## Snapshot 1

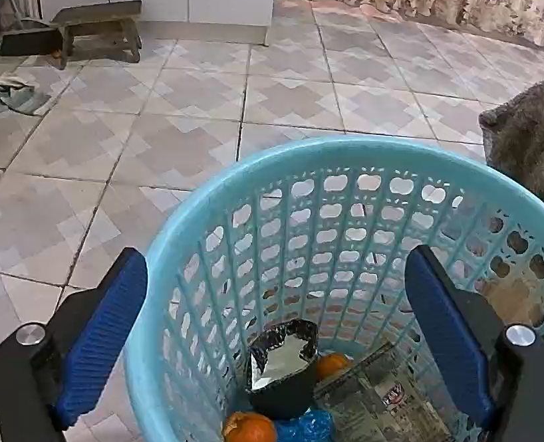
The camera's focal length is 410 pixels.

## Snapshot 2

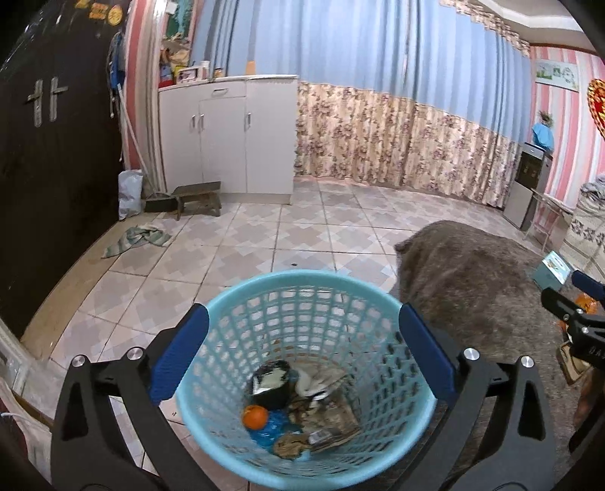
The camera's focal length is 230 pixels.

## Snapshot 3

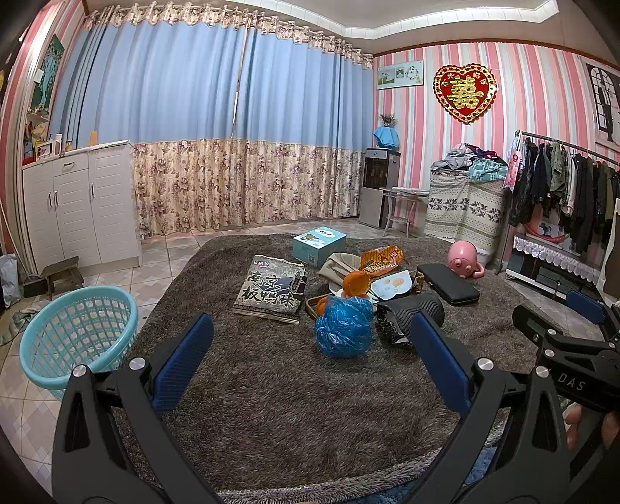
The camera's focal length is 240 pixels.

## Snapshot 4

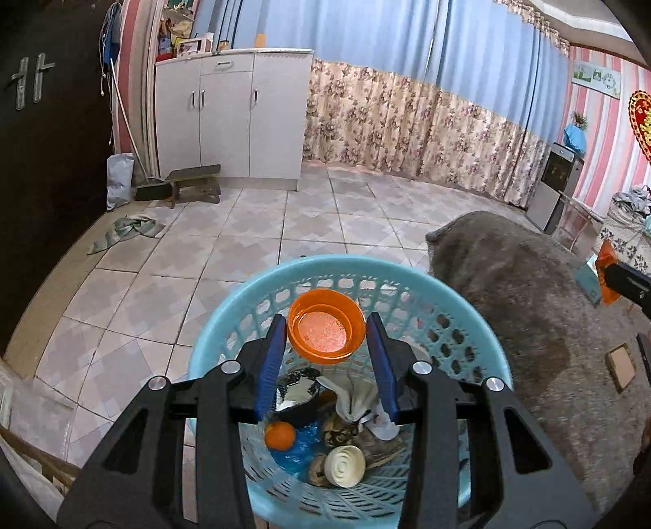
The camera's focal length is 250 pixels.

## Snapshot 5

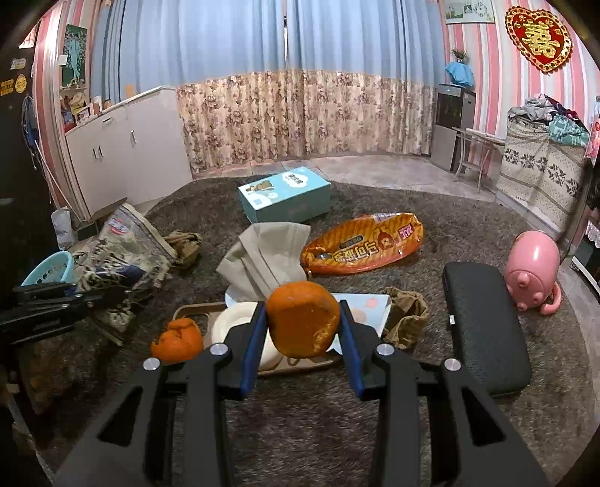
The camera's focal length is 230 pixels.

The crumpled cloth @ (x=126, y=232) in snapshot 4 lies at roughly 101.8 cm from the camera.
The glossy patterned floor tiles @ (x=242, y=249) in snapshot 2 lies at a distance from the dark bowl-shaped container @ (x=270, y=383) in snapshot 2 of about 93.1 cm.
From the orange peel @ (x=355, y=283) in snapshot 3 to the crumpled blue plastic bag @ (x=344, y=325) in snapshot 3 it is 10.3 cm.
